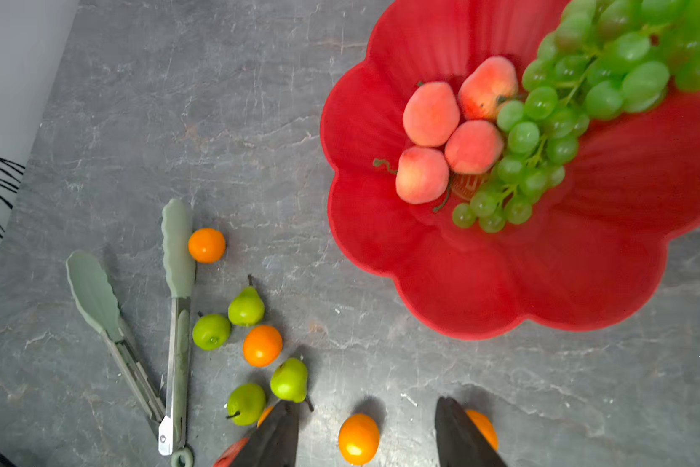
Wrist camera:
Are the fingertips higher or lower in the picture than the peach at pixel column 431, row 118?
lower

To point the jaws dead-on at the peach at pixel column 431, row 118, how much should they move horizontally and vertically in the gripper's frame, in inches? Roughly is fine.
2 inches to the right, then 3 inches up

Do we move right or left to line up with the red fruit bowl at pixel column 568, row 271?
right

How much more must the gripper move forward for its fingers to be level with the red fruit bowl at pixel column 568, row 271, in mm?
108 millimetres

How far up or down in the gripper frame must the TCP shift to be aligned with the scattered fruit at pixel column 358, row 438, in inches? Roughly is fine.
5 inches down

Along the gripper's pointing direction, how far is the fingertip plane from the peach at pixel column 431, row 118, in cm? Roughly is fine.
16 centimetres

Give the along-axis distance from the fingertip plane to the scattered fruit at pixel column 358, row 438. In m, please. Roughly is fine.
0.07 metres

